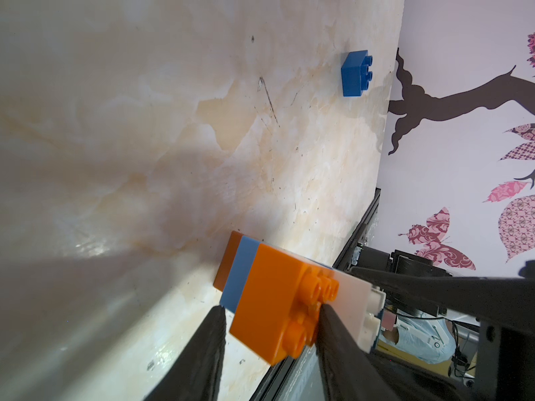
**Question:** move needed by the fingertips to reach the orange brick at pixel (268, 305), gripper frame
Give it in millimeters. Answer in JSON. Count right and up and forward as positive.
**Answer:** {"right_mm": 0, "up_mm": 24, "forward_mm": -12}

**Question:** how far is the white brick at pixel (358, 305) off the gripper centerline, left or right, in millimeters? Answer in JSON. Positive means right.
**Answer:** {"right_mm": 41}

